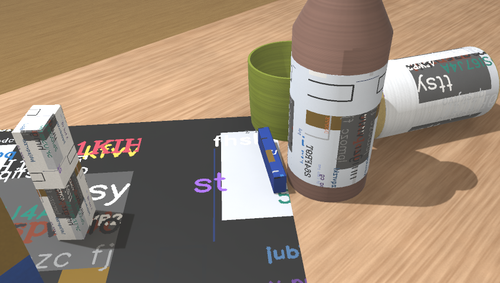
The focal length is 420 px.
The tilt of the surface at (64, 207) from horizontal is 90 degrees.
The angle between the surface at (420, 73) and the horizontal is 29 degrees.
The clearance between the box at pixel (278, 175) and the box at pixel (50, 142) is 13 cm.
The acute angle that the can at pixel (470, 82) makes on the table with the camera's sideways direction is 18 degrees.
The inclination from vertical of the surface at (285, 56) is 0 degrees.
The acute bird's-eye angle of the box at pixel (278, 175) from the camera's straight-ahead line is 9 degrees.
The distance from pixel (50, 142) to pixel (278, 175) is 16 cm.
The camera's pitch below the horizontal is 36 degrees.
